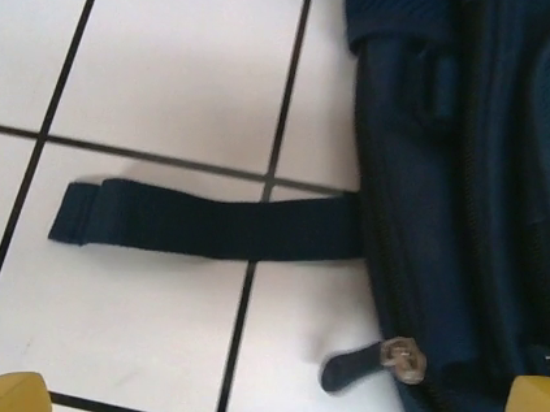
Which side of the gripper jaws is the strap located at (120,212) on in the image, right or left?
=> left
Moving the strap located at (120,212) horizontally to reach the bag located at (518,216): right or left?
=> right
